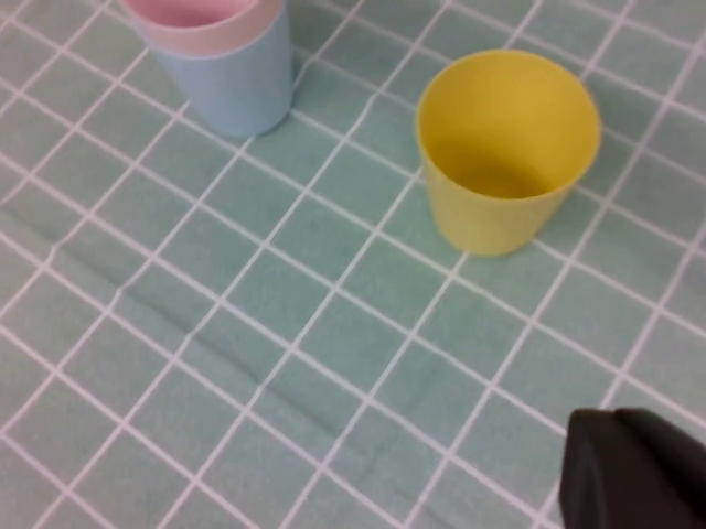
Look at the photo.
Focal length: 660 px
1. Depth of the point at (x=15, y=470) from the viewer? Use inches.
13.4 in or so.
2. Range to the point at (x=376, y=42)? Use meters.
About 0.412 m.
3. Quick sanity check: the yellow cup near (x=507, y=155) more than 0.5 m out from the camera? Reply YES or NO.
NO.
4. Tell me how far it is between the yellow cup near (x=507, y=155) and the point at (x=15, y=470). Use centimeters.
Best guess: 29.9 cm.
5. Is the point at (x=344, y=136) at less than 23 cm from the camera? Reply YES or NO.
NO.
